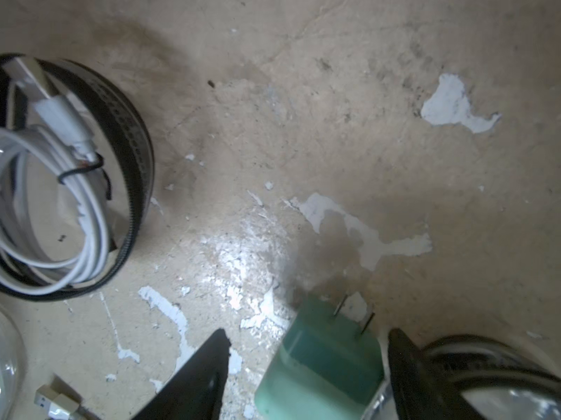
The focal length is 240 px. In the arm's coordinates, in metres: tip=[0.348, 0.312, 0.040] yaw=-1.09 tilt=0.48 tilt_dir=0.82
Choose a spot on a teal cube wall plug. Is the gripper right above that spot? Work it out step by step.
Teal cube wall plug: at (320, 367)
Spot straight below the gripper: (308, 343)
Gap right in the image ≈ 0.005 m
Gap up in the image ≈ -0.008 m
Image right, in the arm's axes = (cos(yaw), sin(yaw)) = (cos(-1.09), sin(-1.09)) = (0.462, -0.887)
Image up, in the arm's axes = (-sin(yaw), cos(yaw)) = (0.887, 0.462)
Move = gap right × image right + gap up × image up = 0.005 × (0.462, -0.887) + (-0.008) × (0.887, 0.462) = (-0.005, -0.008) m
Target = tip + move = (0.348, 0.312) + (-0.005, -0.008) = (0.343, 0.304) m
Length of the move = √((-0.005)² + (-0.008)²) = 0.009 m
Lined up (within 0.02 m)? 0.009 < 0.02, so yes
